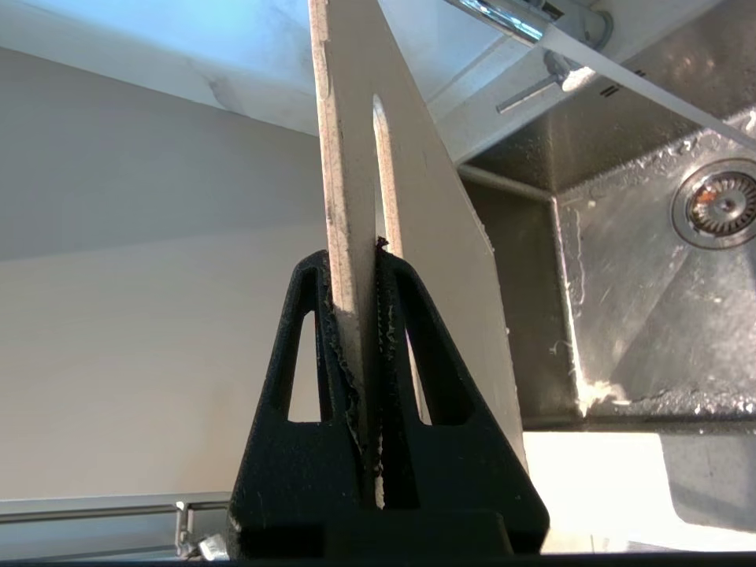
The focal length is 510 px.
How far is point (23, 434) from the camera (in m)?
0.597
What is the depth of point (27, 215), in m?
0.648
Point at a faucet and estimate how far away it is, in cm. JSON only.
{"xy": [526, 30], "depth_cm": 36.4}
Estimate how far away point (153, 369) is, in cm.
68.4
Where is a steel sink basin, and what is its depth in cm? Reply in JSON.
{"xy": [652, 284], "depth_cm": 69.7}
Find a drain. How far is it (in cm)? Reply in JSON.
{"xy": [726, 201], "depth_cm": 63.2}
